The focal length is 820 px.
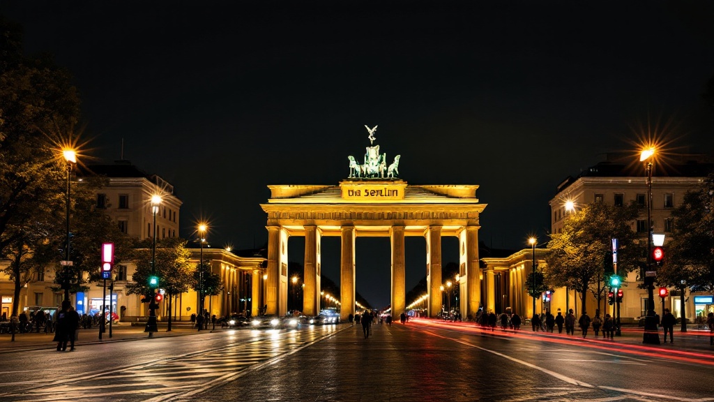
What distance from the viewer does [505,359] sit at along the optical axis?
27.9 metres

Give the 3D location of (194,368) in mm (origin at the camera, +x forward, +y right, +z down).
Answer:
(23688, -4688, 4849)

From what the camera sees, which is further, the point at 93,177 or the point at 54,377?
the point at 93,177

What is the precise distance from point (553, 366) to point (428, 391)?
29.1ft

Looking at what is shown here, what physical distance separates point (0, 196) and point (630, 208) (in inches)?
2149

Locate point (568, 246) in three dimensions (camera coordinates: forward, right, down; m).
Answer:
(72.56, 18.75, 3.98)

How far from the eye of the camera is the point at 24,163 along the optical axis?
141 feet

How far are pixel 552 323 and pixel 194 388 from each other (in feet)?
166

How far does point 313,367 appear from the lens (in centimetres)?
2409

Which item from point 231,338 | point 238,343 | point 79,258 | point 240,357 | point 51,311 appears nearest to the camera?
point 240,357

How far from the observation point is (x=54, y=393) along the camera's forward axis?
55.5 ft

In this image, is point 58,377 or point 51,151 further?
point 51,151

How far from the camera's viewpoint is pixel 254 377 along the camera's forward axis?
20.4 meters

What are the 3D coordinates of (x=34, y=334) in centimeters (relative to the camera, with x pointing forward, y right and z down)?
(5934, -2336, 967)

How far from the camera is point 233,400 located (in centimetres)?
1525

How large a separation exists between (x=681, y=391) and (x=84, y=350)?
27.1 m

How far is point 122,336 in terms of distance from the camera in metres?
54.6

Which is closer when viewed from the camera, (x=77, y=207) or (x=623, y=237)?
(x=77, y=207)

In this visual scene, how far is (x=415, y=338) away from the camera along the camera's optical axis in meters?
49.6

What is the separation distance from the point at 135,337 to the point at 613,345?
29672 millimetres

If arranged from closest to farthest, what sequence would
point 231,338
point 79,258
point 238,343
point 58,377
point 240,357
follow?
point 58,377 < point 240,357 < point 238,343 < point 231,338 < point 79,258

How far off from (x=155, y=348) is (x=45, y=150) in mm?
14825

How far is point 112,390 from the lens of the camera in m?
17.4
